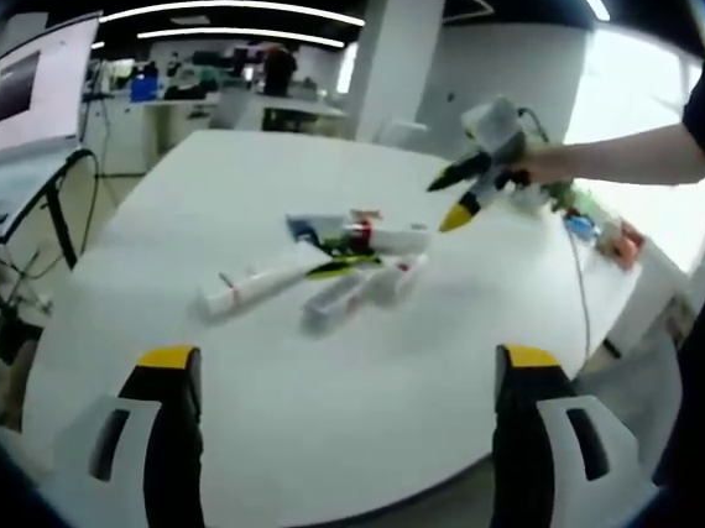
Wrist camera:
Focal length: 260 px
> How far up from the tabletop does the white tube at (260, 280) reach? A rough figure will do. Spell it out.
three centimetres
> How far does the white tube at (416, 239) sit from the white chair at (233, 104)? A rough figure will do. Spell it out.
one hundred ninety-eight centimetres
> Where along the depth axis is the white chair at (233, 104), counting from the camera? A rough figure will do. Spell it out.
one hundred seventy-nine centimetres
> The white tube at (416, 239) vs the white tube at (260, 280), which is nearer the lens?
the white tube at (260, 280)
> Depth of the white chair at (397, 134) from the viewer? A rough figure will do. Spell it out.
one hundred thirty centimetres
